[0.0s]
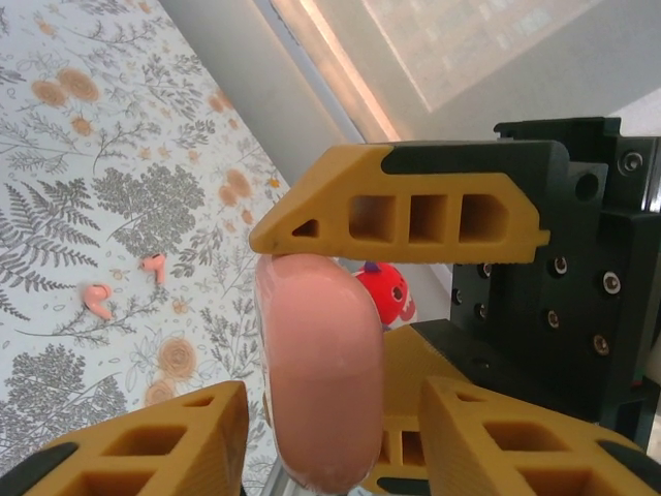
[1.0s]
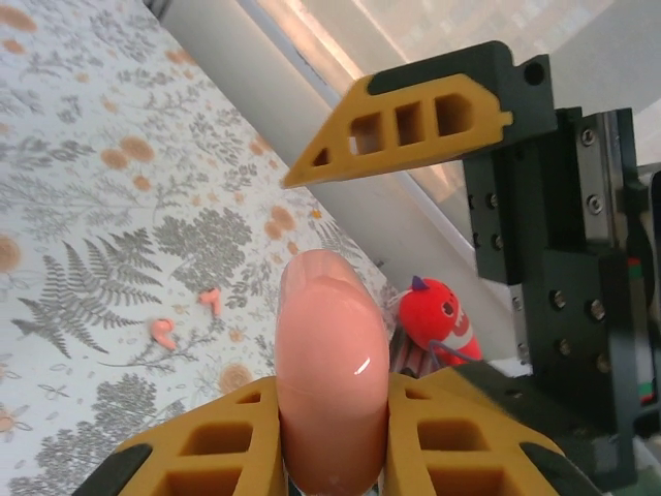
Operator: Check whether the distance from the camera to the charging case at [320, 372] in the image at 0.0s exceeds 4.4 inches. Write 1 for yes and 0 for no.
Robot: 0
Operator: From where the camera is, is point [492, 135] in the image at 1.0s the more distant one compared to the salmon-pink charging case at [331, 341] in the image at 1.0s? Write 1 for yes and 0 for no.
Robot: 1
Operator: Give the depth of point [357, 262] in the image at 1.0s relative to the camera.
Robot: about 27.3 inches
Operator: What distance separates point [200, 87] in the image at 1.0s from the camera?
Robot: about 26.2 inches
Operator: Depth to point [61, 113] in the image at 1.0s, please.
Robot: about 17.4 inches
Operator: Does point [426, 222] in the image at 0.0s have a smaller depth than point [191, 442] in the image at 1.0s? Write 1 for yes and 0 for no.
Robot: 0
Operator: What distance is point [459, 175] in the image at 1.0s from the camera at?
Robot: about 28.9 inches
